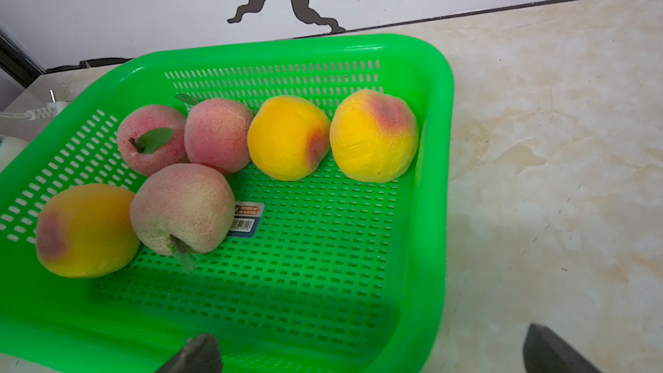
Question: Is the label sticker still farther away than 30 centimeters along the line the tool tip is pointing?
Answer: no

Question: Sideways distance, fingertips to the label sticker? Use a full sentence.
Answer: Compared with the fingertips, the label sticker sits off to the side by 12.4 centimeters left.

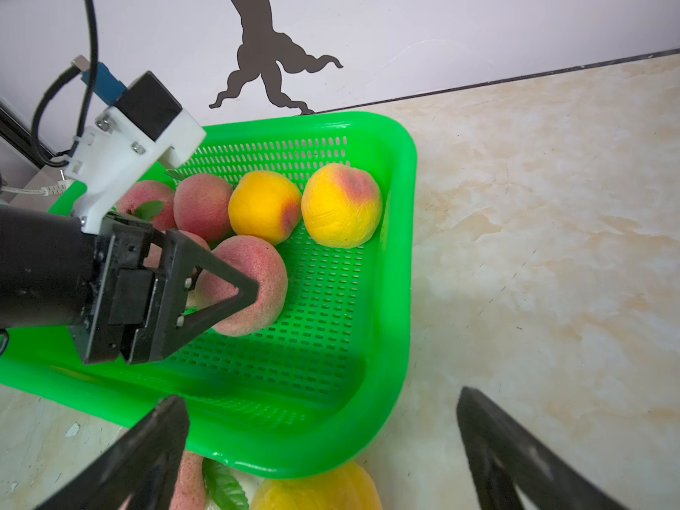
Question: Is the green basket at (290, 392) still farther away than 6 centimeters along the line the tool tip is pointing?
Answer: yes

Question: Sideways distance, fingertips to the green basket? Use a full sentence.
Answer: Compared with the fingertips, the green basket sits off to the side by 2.8 centimeters left.

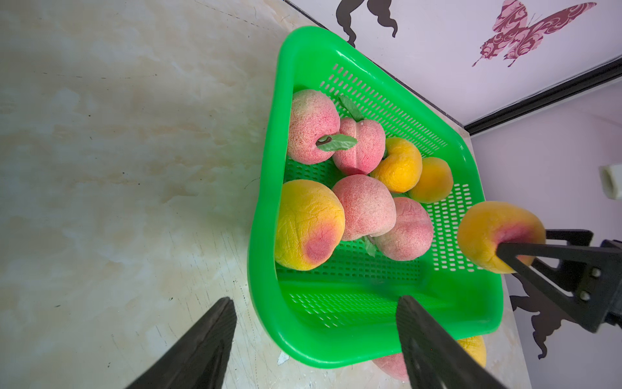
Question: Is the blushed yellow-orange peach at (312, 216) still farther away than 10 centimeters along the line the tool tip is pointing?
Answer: no

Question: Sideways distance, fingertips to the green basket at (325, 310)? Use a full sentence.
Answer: Compared with the fingertips, the green basket sits off to the side by 1.0 centimeters right.

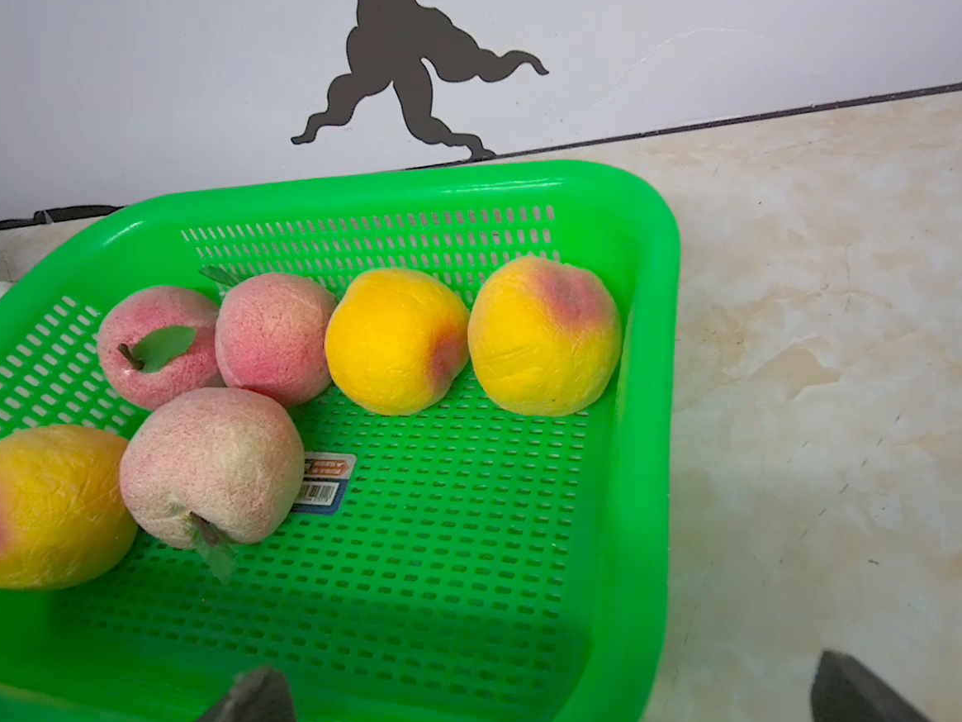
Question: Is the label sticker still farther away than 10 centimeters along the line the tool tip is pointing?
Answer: yes

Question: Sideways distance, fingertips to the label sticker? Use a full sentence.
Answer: Compared with the fingertips, the label sticker sits off to the side by 12.9 centimeters left.

